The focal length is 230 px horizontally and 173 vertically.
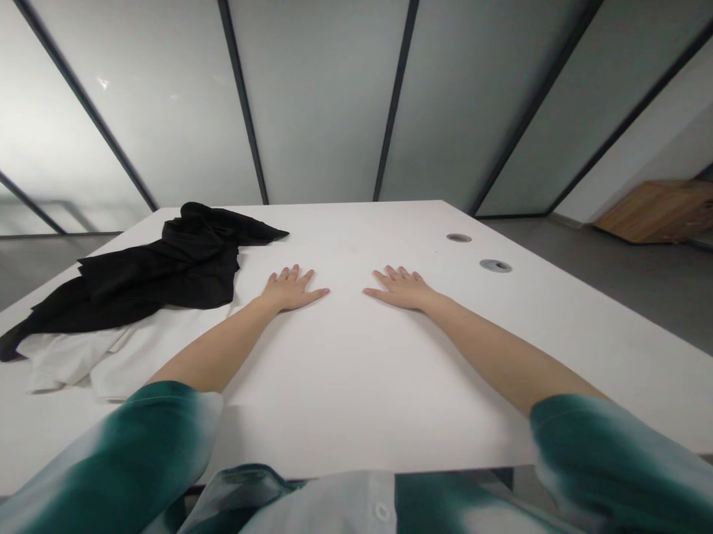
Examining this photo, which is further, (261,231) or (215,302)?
(261,231)

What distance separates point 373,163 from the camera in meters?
1.974

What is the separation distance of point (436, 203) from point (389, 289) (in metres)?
0.749

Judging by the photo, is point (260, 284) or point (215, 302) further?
point (260, 284)

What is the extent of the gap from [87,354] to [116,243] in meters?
0.560

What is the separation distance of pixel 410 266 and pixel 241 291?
1.338 ft

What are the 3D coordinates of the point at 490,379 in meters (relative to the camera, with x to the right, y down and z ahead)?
(0.179, 0.205, 0.351)

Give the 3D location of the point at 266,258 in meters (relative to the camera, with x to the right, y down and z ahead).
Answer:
(-0.240, -0.029, 0.580)

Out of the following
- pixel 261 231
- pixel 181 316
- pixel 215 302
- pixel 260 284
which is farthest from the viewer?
pixel 261 231

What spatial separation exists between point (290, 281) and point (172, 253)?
0.294 meters

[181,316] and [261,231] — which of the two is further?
[261,231]

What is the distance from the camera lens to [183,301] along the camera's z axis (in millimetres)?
393

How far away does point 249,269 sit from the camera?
530 mm

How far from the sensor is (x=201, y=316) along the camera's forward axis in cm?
38.3

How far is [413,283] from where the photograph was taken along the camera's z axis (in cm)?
50.1

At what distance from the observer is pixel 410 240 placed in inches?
28.82

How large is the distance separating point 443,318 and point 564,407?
169 millimetres

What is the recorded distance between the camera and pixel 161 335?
0.334m

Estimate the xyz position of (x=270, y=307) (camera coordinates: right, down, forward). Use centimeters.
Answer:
(-14.5, 9.1, 36.8)

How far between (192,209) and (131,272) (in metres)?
0.270

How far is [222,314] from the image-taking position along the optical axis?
0.397 m

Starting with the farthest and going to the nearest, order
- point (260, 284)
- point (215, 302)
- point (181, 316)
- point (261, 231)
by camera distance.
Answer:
1. point (261, 231)
2. point (260, 284)
3. point (215, 302)
4. point (181, 316)

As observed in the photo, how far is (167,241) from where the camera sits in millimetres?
486
